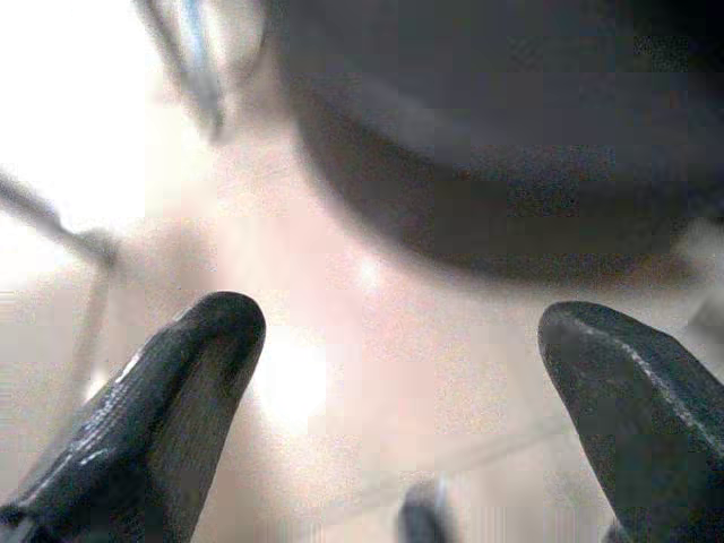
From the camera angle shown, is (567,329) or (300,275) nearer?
(567,329)

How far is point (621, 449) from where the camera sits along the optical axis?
0.244ft

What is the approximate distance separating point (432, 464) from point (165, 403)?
0.61 meters

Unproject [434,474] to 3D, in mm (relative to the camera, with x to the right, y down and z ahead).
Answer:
(91, 270, 604)

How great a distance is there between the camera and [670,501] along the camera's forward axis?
65mm

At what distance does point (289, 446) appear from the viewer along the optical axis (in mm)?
628

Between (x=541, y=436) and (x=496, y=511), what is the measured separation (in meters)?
0.12

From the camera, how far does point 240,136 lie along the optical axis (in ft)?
2.70

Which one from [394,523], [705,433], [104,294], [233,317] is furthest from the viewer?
[104,294]

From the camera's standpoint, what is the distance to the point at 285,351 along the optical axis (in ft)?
2.25

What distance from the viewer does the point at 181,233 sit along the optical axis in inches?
30.47

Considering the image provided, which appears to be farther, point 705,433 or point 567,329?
point 567,329

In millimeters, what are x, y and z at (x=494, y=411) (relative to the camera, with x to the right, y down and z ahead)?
(179, 197, 637)

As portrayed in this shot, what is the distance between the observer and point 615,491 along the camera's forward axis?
0.08 metres

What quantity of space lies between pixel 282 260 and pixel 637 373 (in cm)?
70.3

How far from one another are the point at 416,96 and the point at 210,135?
1.747 feet

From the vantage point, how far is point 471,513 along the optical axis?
583 mm

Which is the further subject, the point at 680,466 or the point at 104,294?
the point at 104,294

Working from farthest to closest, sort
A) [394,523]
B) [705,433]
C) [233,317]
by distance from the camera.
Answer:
1. [394,523]
2. [233,317]
3. [705,433]

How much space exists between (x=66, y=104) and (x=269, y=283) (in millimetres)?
552

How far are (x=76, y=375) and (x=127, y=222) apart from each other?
26.1 cm

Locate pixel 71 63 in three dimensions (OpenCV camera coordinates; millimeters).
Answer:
(-582, -408, 901)

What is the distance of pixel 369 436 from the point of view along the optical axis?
0.63 m
